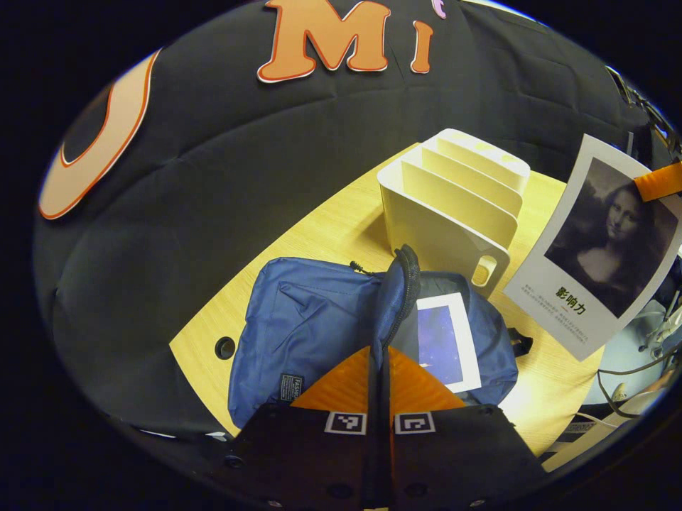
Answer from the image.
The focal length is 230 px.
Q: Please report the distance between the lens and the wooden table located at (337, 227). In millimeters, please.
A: 555 millimeters
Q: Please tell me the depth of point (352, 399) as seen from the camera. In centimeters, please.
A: 8.1 centimeters
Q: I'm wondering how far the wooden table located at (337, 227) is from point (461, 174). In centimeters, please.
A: 32.0 centimeters
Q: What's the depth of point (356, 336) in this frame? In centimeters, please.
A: 29.0 centimeters
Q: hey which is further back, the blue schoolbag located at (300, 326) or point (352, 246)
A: point (352, 246)
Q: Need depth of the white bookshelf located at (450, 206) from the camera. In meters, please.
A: 0.361 meters
